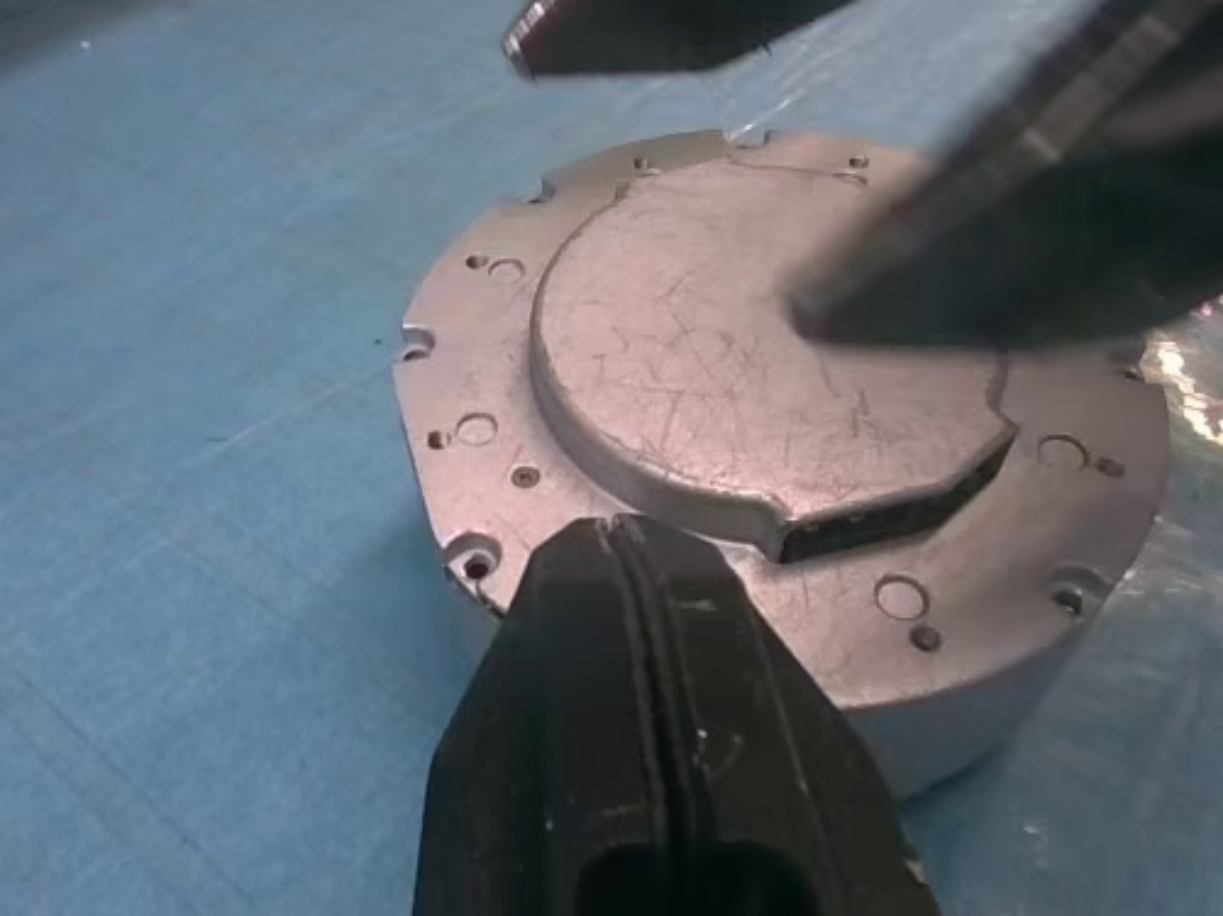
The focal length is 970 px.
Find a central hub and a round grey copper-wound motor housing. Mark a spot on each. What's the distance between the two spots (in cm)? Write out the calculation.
Central hub: pixel (735, 428), depth: about 10.8 cm
Round grey copper-wound motor housing: pixel (926, 514), depth: about 10.2 cm
Offset across the image: about 2.1 cm
Depth offset = 10.8 - 10.2 = 0.6 cm
Straight-line distance = sqrt(offset across the image^2 + depth offset^2) = sqrt(2.1^2 + 0.6^2) = 2.2 cm
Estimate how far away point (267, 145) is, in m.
0.274
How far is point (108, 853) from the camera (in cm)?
12.5
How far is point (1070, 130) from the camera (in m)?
0.065
